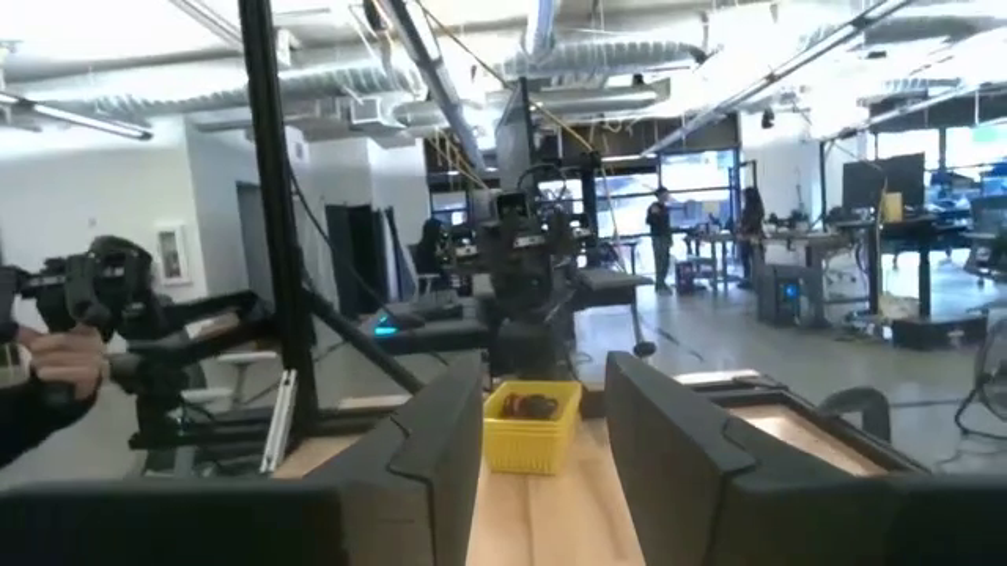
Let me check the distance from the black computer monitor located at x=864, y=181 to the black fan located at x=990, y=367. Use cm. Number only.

209.4

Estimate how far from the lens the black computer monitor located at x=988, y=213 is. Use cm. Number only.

430.3

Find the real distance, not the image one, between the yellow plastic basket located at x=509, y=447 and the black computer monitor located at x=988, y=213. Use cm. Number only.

562.9

